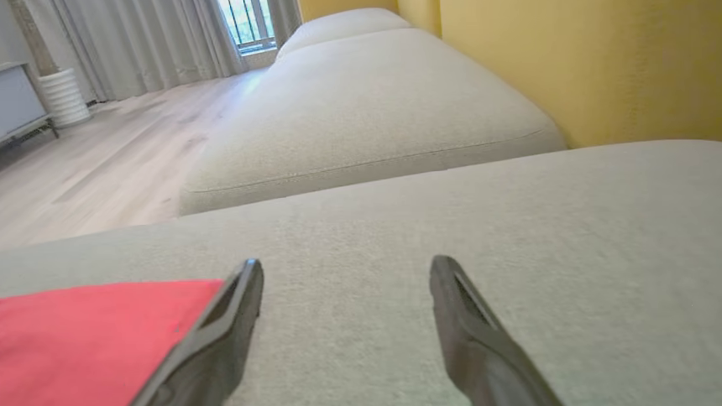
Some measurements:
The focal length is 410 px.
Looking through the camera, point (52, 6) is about 3209 mm away.
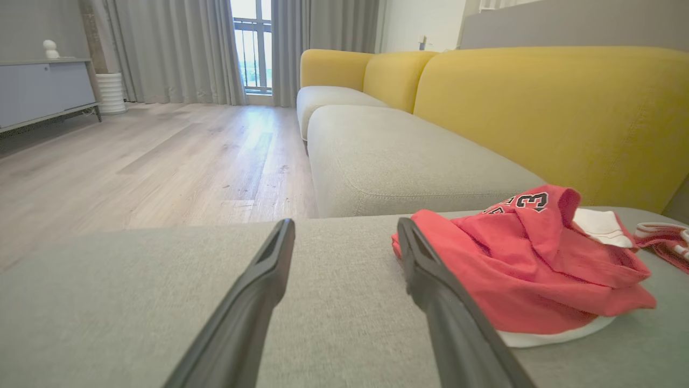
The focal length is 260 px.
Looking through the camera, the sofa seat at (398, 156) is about 673 mm away.
